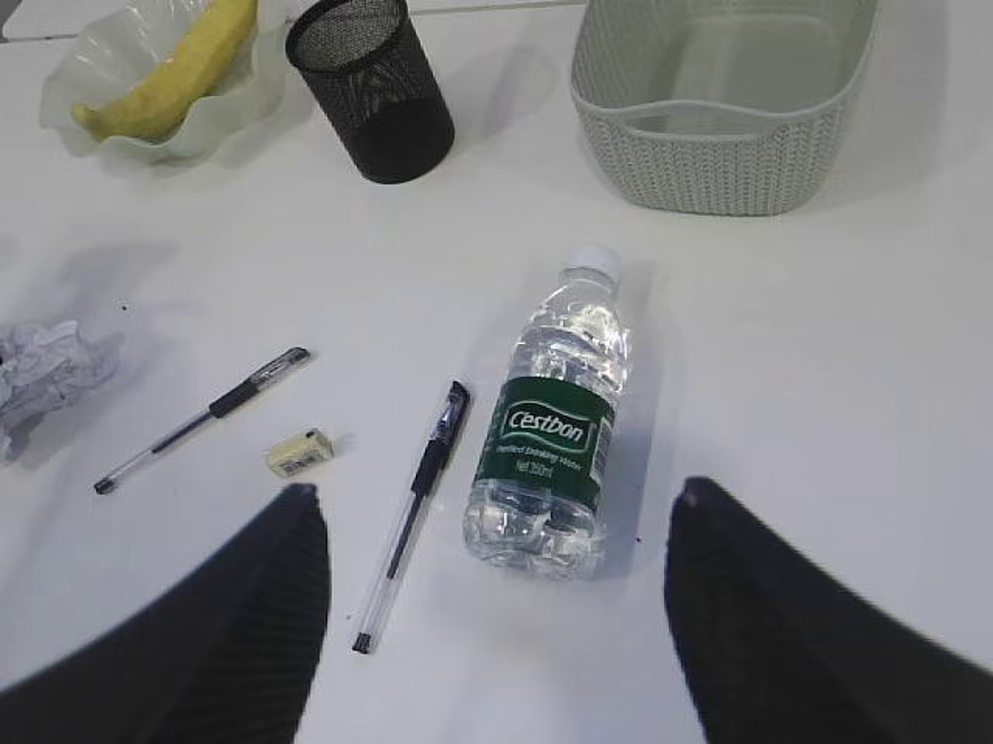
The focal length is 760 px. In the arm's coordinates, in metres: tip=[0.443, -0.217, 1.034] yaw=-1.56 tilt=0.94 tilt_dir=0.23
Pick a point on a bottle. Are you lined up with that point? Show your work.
Bottle: pixel (559, 420)
Spot straight below the gripper: (645, 656)
Gap right in the image: about -0.025 m
Gap up in the image: about 0.096 m
Image right, in the arm's axes = (cos(yaw), sin(yaw)) = (cos(-1.56), sin(-1.56)) = (0.011, -1.000)
Image up, in the arm's axes = (-sin(yaw), cos(yaw)) = (1.000, 0.011)
Move = gap right * image right + gap up * image up = -0.025 * (0.011, -1.000) + 0.096 * (1.000, 0.011) = (0.096, 0.026) m
New position = tip + move = (0.443, -0.217) + (0.096, 0.026) = (0.539, -0.191) m
Length of the move = sqrt(0.096^2 + 0.026^2) = 0.099 m
Lined up (within 0.02 m)? 0.099 >= 0.02, so no
